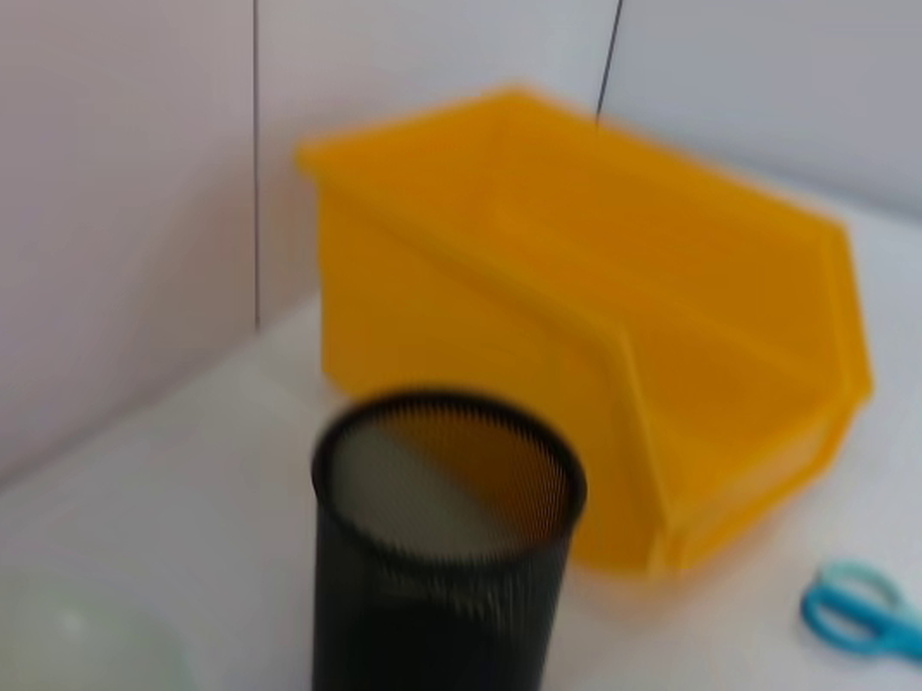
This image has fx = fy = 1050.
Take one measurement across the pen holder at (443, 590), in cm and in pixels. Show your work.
Physical span ≈ 7.6 cm
Opposite edges: (314, 590), (559, 590)
Span in pixels = 559 − 314 = 245 px
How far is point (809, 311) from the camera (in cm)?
43.5
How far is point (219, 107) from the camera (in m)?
0.46
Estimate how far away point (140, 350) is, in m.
0.49
